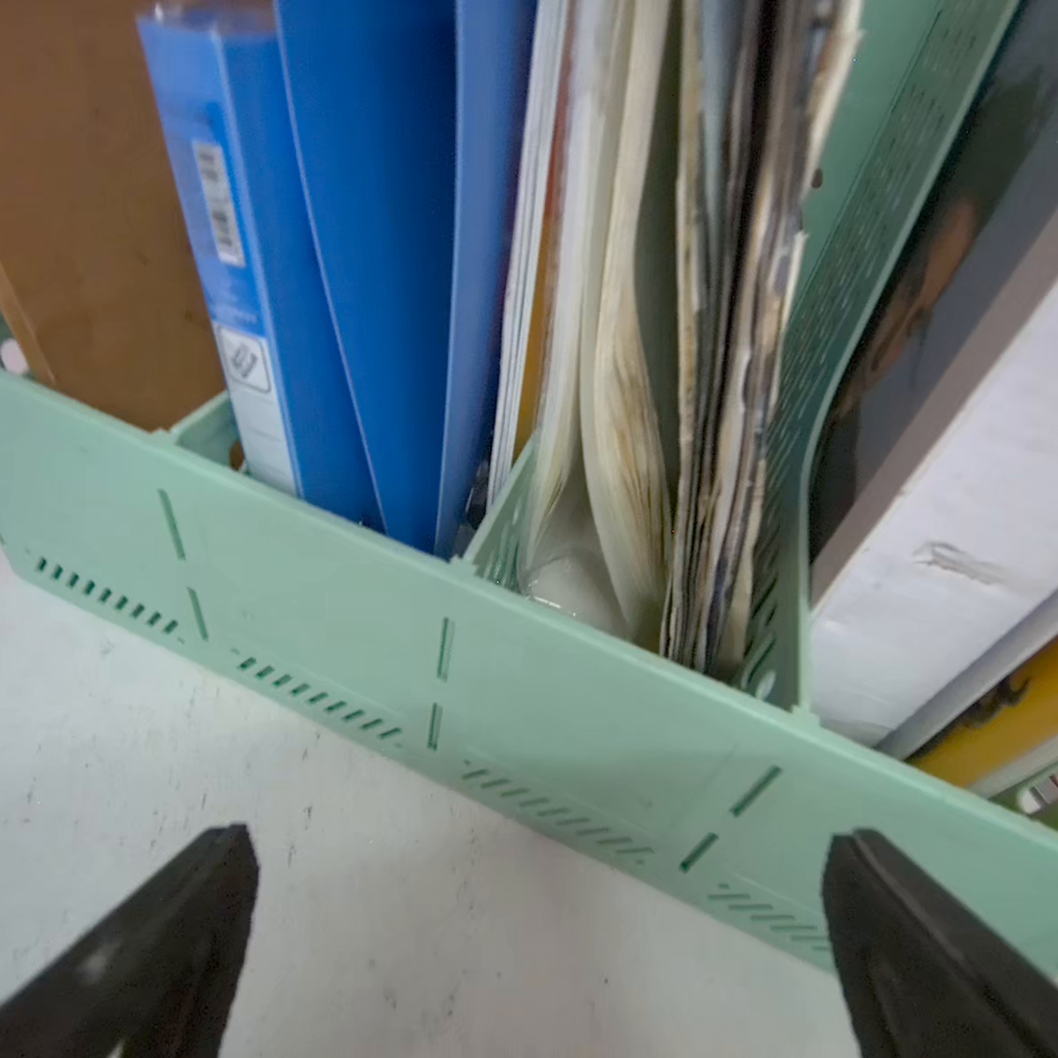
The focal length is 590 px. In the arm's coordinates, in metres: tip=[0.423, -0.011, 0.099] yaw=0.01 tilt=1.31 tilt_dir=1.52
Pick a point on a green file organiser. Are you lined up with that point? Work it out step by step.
Green file organiser: pixel (467, 698)
Spot straight below the gripper: (485, 1010)
Gap right in the picture ≈ -0.017 m
Gap up in the picture ≈ 0.052 m
Picture right, in the arm's axes = (cos(yaw), sin(yaw)) = (cos(0.01), sin(0.01)) = (1.000, 0.010)
Picture up, in the arm's axes = (-sin(yaw), cos(yaw)) = (-0.010, 1.000)
Move = gap right · picture right + gap up · picture up = -0.017 · (1.000, 0.010) + 0.052 · (-0.010, 1.000) = (-0.018, 0.052) m
New position = tip + move = (0.423, -0.011) + (-0.018, 0.052) = (0.405, 0.041) m
Distance to move = √((-0.018)² + 0.052²) = 0.055 m
Lined up (within 0.02 m)? 0.055 ≥ 0.02, so no
